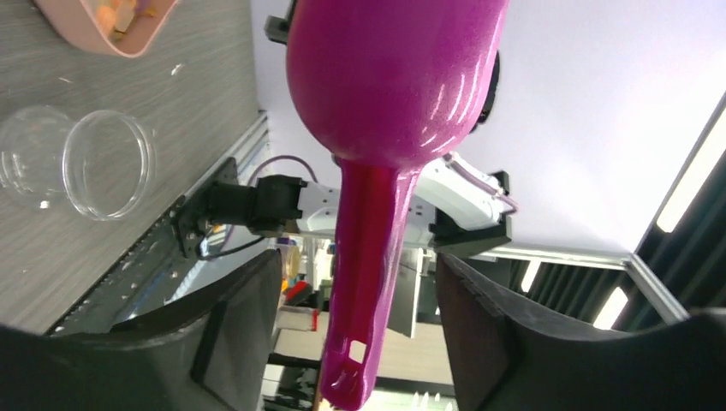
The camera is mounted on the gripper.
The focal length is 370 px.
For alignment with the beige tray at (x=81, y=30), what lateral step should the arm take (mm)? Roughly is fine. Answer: 203 to the left
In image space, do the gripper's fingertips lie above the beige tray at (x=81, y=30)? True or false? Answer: false
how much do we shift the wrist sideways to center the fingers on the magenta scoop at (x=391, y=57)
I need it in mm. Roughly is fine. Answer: 10 to the right
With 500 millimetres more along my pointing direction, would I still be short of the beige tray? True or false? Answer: false
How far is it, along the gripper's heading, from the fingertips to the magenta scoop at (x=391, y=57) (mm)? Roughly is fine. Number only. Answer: 6
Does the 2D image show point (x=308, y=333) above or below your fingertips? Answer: below
